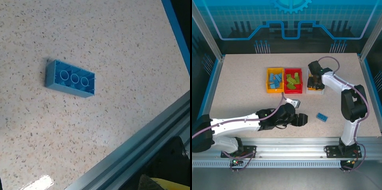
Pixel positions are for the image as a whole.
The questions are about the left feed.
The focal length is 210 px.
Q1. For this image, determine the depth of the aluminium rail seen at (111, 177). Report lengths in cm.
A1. Around 31cm

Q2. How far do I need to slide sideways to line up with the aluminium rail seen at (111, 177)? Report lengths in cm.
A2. Right 6cm

